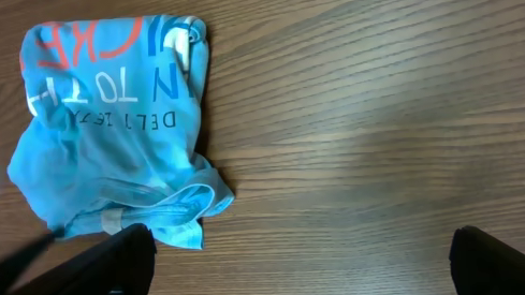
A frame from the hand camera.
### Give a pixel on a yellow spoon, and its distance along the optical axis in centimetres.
No yellow spoon in view.

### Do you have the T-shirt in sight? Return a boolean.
True

